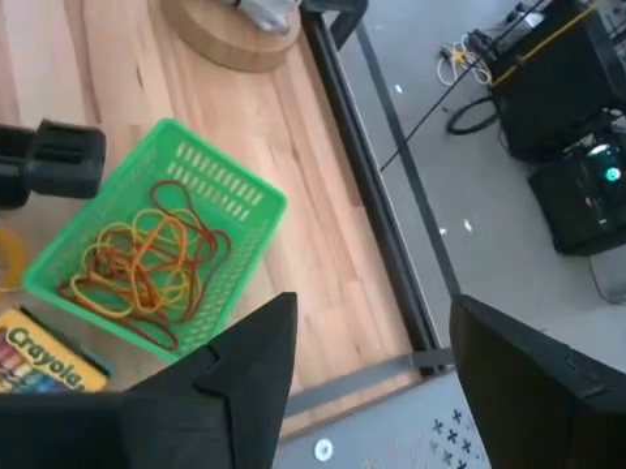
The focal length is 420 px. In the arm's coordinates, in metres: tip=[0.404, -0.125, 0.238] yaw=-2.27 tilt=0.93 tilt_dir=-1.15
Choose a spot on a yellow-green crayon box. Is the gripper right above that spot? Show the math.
Yellow-green crayon box: at (13, 358)
Where the gripper would land: (181, 391)
Error right in the image ≈ -0.102 m
Error up in the image ≈ 0.010 m
Image right, in the arm's axes = (cos(yaw), sin(yaw)) = (cos(-2.27), sin(-2.27)) = (-0.644, -0.765)
Image up, in the arm's axes = (-sin(yaw), cos(yaw)) = (0.765, -0.644)
Move = error right * image right + error up * image up = -0.102 * (-0.644, -0.765) + 0.010 * (0.765, -0.644) = (0.073, 0.072) m
New position = tip + move = (0.404, -0.125) + (0.073, 0.072) = (0.477, -0.053) m
Distance to move = sqrt(0.073^2 + 0.072^2) = 0.103 m
Lined up (within 0.02 m)? 0.103 >= 0.02, so no
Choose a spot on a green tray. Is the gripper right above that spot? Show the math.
Green tray: at (239, 206)
Where the gripper would land: (181, 391)
Error right in the image ≈ 0.019 m
Error up in the image ≈ 0.149 m
Image right, in the arm's axes = (cos(yaw), sin(yaw)) = (cos(-2.27), sin(-2.27)) = (-0.644, -0.765)
Image up, in the arm's axes = (-sin(yaw), cos(yaw)) = (0.765, -0.644)
Move = error right * image right + error up * image up = 0.019 * (-0.644, -0.765) + 0.149 * (0.765, -0.644) = (0.102, -0.110) m
New position = tip + move = (0.404, -0.125) + (0.102, -0.110) = (0.506, -0.235) m
Distance to move = sqrt(0.102^2 + (-0.110)^2) = 0.150 m
Lined up (within 0.02 m)? 0.150 >= 0.02, so no
